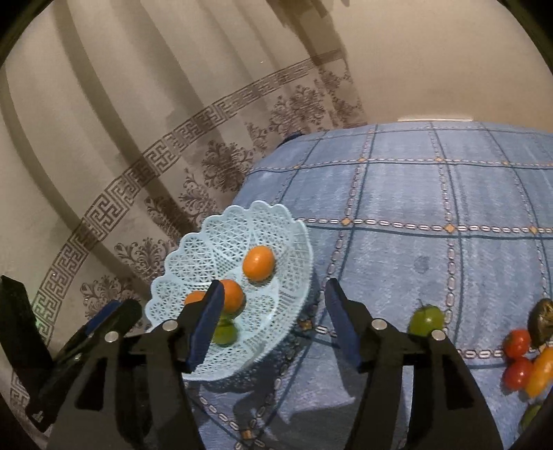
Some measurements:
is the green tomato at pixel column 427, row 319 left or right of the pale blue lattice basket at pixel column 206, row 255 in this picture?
right
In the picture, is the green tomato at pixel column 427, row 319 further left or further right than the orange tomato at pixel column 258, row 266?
right
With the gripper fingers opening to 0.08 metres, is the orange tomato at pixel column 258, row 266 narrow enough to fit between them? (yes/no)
Yes.
